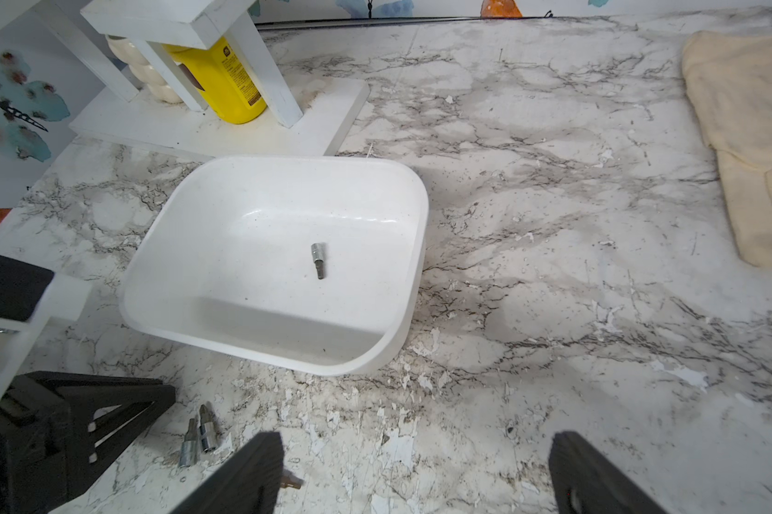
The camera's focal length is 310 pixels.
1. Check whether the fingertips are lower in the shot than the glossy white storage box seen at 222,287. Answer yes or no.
Yes
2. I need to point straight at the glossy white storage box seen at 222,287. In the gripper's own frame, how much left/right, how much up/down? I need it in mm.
Left: 188 millimeters, down: 62 millimeters
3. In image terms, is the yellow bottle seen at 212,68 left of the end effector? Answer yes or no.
Yes
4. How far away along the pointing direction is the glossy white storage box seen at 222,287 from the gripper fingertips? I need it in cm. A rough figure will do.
About 21 centimeters
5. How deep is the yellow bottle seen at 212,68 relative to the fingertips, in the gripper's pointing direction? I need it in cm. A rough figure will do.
About 31 centimeters
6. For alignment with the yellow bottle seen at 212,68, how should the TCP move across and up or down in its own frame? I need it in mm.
Left: 206 millimeters, up: 123 millimeters
